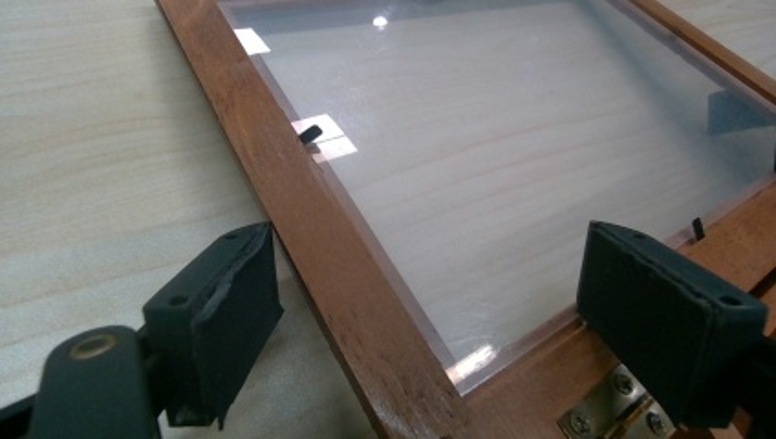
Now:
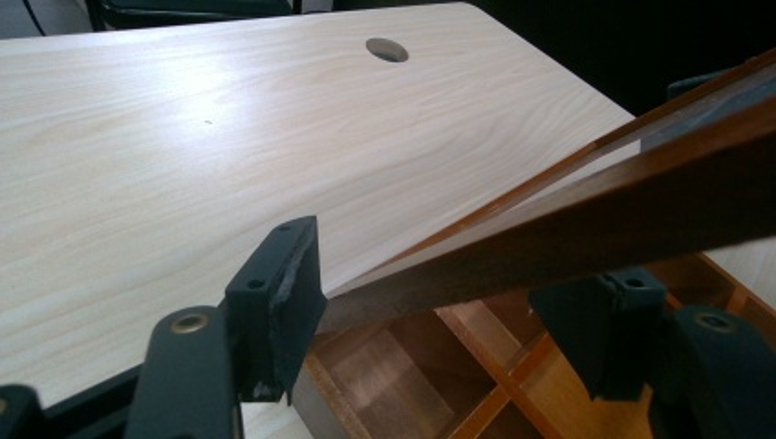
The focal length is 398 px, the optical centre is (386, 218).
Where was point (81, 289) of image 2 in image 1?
[62, 256]
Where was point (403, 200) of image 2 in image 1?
[582, 180]
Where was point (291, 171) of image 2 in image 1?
[422, 100]
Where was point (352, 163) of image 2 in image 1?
[510, 105]
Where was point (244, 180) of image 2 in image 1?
[350, 101]
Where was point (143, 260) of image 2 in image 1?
[175, 217]
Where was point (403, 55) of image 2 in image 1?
out of view
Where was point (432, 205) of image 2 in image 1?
[623, 197]
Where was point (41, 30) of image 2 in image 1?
out of view
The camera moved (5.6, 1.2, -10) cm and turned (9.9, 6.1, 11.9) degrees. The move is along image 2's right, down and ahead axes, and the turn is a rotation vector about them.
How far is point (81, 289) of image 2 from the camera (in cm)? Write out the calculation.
In image 1: (62, 256)
Lens distortion: small
With the camera's turn undone = (62, 256) rotated by (-9.9, -6.1, -11.9) degrees = (-9, 417)
Disparity in y = 417 - 289 = 128 px
Pixels from centre = 417 - 218 = 199 px
Depth = (focal length · move down - pixels from centre · move ahead) / disparity = (398 · 1.2 - 199 · (-10)) / 128 = (477.6 - (-1990)) / 128 = 2467.6 / 128 = 19.3 cm
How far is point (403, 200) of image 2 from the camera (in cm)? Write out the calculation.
In image 1: (582, 180)
Lens distortion: small
With the camera's turn undone = (582, 180) rotated by (-9.9, -6.1, -11.9) degrees = (526, 215)
Disparity in x = 526 - 403 = 123 px
Pixels from centre = 526 - 386 = 140 px
Depth = (focal length · move right - pixels from centre · move ahead) / disparity = (398 · 5.6 - 140 · (-10)) / 123 = (2228.8 - (-1400)) / 123 = 3628.8 / 123 = 29.5 cm
